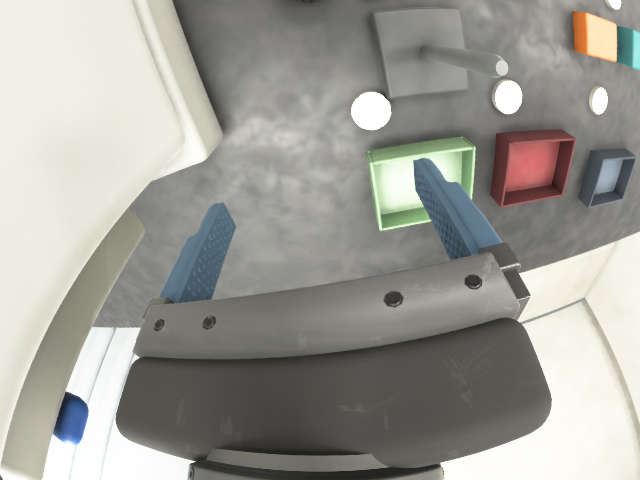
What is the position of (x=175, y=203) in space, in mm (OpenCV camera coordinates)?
(-212, -54, 359)

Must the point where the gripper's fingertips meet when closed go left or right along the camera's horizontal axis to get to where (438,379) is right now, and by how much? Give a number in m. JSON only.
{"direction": "right", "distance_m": 0.024}

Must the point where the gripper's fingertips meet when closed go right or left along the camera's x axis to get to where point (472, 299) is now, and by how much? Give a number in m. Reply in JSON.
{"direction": "right", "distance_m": 0.037}

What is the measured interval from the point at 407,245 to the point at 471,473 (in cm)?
240.7

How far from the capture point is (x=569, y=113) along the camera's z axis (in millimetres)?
245

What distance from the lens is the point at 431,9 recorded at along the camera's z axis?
7.37 inches

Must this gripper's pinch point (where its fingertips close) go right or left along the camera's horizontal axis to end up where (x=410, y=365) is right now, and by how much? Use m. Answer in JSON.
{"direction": "right", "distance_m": 0.019}

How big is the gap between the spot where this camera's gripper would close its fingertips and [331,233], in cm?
24.6

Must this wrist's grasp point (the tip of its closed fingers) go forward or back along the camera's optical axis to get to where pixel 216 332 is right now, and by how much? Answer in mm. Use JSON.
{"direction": "back", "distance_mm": 85}

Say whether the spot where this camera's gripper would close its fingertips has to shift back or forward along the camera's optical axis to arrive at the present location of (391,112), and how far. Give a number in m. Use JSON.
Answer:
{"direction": "forward", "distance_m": 0.127}

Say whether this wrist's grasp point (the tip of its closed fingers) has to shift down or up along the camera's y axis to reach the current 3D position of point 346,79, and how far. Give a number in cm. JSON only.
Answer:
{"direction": "up", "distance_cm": 14.6}

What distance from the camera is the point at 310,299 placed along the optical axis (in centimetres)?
6.9

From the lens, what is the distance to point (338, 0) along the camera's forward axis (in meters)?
0.197

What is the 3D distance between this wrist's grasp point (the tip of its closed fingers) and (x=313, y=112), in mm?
174

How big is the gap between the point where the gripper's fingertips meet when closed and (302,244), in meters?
0.262

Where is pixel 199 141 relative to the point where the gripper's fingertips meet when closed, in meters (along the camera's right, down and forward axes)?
(-0.116, -0.070, 0.083)

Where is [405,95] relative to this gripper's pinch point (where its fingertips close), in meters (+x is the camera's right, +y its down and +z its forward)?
(0.093, -0.129, 0.101)

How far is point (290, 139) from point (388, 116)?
116 mm

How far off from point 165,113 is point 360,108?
19.8 cm

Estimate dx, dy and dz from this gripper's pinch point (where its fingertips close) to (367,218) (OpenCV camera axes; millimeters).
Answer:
(68, -4, 227)
